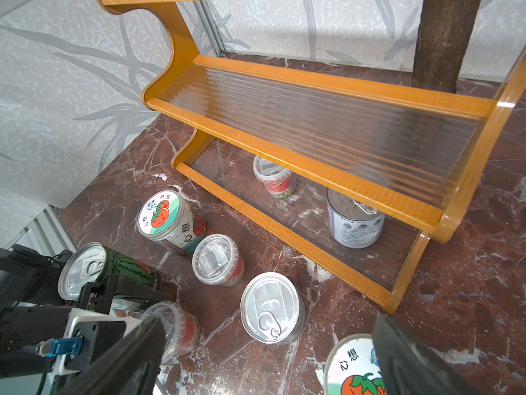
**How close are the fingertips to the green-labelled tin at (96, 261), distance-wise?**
Around 32.7 centimetres, I'd say.

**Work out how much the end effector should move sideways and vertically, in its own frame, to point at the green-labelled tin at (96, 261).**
Move the gripper 24.4 centimetres left and 12.4 centimetres down.

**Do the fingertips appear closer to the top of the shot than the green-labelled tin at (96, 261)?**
No.

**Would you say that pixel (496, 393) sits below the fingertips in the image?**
Yes.

